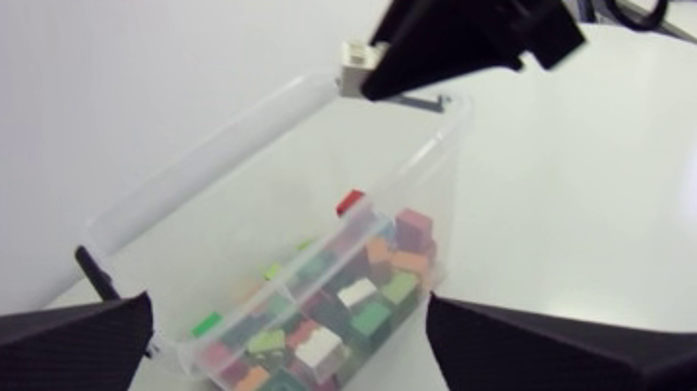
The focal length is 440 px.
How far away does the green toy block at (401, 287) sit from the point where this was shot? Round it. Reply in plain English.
The green toy block at (401, 287) has a depth from the camera of 0.34 metres.

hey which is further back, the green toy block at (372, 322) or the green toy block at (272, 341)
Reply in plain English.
Between the green toy block at (372, 322) and the green toy block at (272, 341), the more distant from the lens is the green toy block at (372, 322).

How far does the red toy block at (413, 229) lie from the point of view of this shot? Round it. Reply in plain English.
The distance between the lens and the red toy block at (413, 229) is 0.31 metres.

